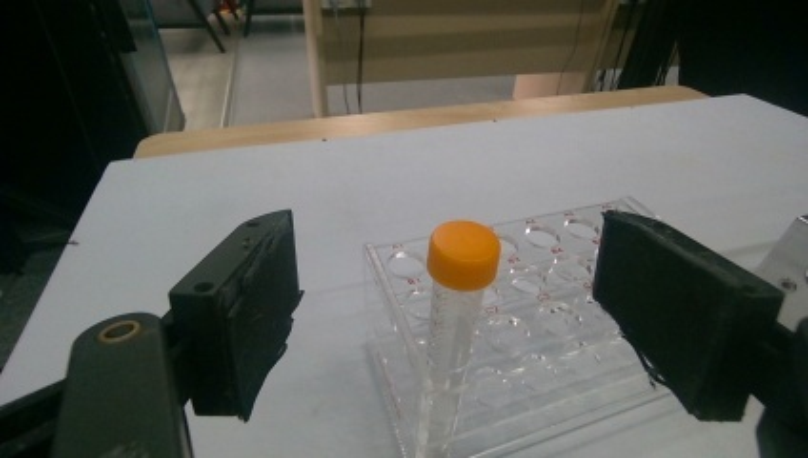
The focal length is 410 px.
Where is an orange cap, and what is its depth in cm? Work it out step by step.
Pixel: (465, 254)
Edge pixels: (427, 255), (498, 255)
Size in the image = 498 - 427 = 71 px
Physical size ≈ 2.0 cm
Depth = focal length × physical size / size in the image = 410 × 2.0 / 71 = 11.5 cm
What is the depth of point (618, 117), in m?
0.504
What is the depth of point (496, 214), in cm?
33.7
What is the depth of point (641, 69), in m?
1.431
